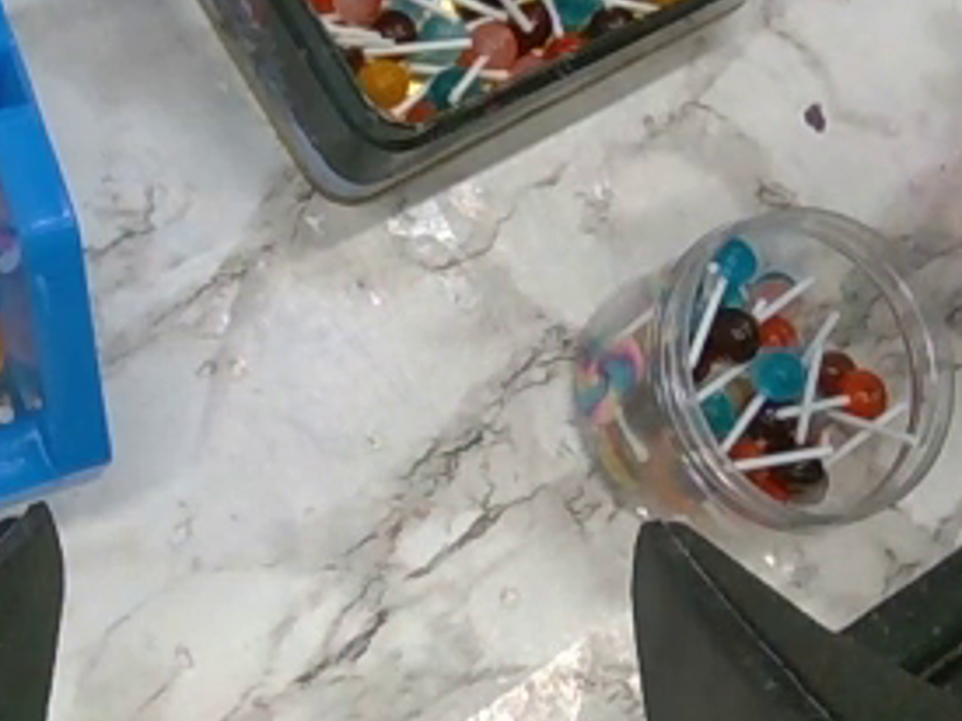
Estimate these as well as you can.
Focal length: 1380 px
the jar seen at <802, 421> physical width: 3.7 inches
camera-to-jar seen at <802, 421> distance: 14.3 inches
